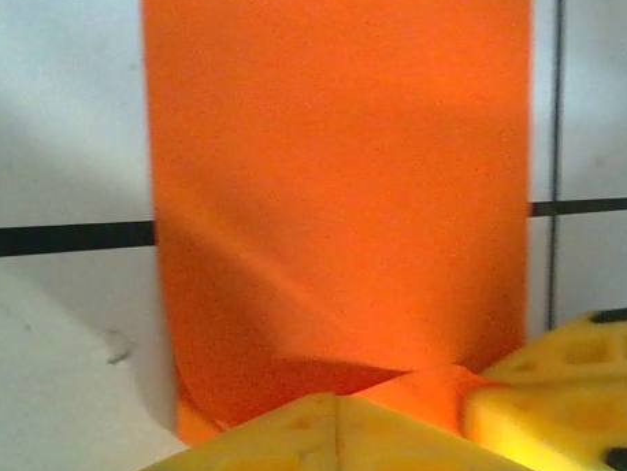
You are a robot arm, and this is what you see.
In camera coordinates, point column 167, row 301 has a depth of 9 cm.
The camera sees point column 121, row 52 at a depth of 8 cm.
A string stretched from point column 396, row 49 to point column 385, row 437 would measure 8 cm.
